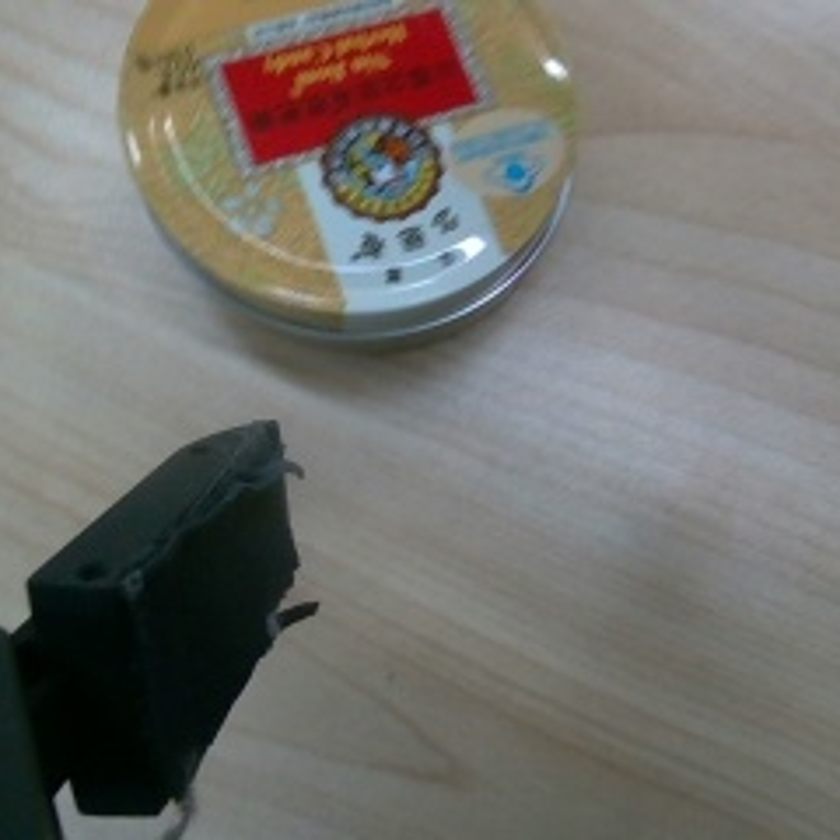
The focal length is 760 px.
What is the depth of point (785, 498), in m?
0.142
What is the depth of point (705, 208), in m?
0.150
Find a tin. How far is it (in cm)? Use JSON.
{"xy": [348, 162], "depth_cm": 11.5}
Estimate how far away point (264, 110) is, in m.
0.115
